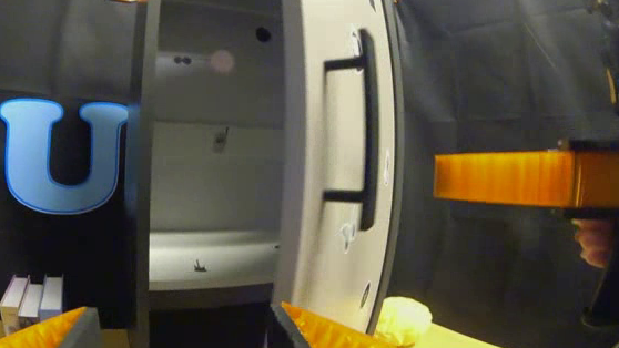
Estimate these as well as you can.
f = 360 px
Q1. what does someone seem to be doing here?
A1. opening or closing a cabinet door

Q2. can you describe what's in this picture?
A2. a tall pale grey cabinet stands open in front of dark, creased sheeting, with a black bar handle on its door. there's a big blue letter u and a few upright books on the left, and a hand with an orange-fingered gripper on the right. more orange gripper fingers poke in at the bottom, near something pale yellow and rounded.

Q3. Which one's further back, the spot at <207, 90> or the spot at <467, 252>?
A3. the spot at <467, 252>

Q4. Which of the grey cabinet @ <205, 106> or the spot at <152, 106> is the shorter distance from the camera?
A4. the spot at <152, 106>

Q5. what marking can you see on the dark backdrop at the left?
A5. it has a big light blue letter u with a brighter blue outline.

